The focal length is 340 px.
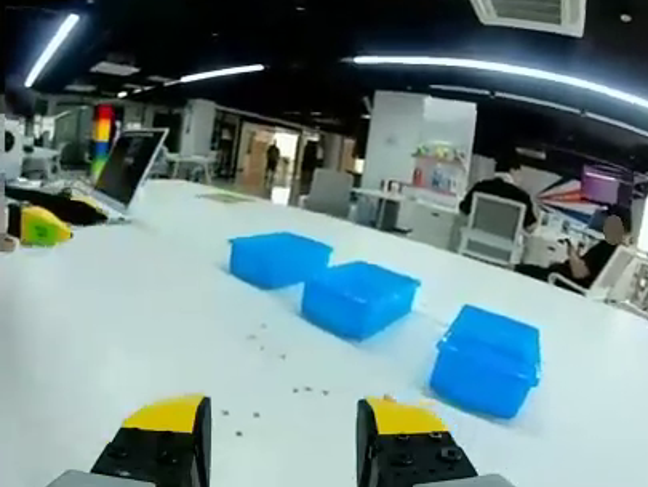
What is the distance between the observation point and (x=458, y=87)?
4389mm

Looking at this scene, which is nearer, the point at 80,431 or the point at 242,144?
the point at 80,431

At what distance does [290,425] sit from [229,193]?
1.46m

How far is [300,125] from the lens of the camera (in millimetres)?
4736

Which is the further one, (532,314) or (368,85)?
(368,85)

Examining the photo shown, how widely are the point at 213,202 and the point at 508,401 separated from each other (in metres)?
1.21

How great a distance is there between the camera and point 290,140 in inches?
187.73

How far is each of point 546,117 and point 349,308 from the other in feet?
18.68

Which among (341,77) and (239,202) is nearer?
(239,202)

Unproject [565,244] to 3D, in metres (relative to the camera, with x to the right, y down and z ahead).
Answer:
(2.139, 0.011, 2.433)

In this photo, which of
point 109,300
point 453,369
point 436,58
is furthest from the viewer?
point 436,58

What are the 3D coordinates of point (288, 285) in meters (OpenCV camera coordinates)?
(-0.058, 0.071, 0.563)

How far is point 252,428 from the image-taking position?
241mm

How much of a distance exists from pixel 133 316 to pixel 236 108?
4924mm

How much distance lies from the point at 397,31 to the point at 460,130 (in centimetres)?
144.9

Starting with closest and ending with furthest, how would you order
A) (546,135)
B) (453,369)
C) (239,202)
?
(453,369) < (239,202) < (546,135)

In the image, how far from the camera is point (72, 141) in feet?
13.57

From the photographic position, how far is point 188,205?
1123mm

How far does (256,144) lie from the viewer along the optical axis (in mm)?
4785

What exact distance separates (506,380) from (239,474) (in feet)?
0.86

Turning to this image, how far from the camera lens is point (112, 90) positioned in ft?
14.56

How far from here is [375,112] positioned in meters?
4.82

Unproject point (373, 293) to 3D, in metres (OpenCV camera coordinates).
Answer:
(0.084, 0.084, 0.563)
